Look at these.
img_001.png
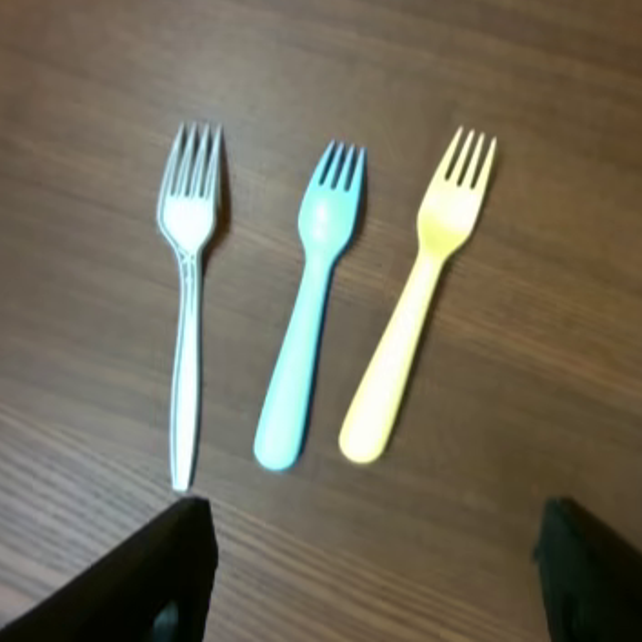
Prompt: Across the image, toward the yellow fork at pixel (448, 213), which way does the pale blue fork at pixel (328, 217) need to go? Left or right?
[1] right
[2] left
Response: [1] right

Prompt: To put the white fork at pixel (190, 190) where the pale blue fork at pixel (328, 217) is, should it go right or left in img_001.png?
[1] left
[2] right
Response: [2] right

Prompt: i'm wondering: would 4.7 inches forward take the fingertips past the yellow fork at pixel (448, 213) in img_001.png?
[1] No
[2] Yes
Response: [1] No

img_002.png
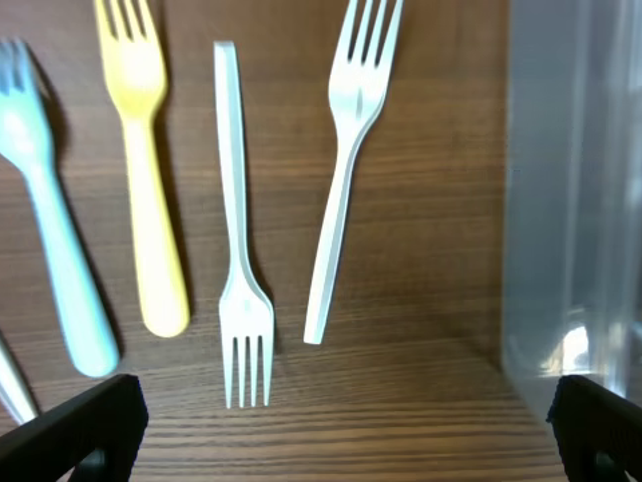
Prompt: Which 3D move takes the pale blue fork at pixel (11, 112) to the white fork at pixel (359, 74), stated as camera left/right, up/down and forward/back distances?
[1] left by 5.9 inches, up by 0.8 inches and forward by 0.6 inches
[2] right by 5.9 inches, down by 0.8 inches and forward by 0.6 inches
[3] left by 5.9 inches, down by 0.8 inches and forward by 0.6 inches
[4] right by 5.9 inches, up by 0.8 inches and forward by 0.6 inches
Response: [4] right by 5.9 inches, up by 0.8 inches and forward by 0.6 inches

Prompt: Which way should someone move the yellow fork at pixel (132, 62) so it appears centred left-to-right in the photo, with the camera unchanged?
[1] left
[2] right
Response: [2] right

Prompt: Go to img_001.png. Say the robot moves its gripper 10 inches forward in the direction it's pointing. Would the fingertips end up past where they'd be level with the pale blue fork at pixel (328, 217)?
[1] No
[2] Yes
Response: [2] Yes

